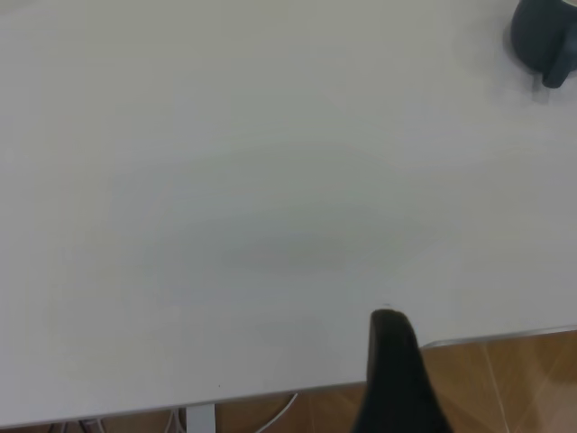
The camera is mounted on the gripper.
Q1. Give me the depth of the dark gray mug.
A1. The distance from the camera to the dark gray mug is 49.0 centimeters.

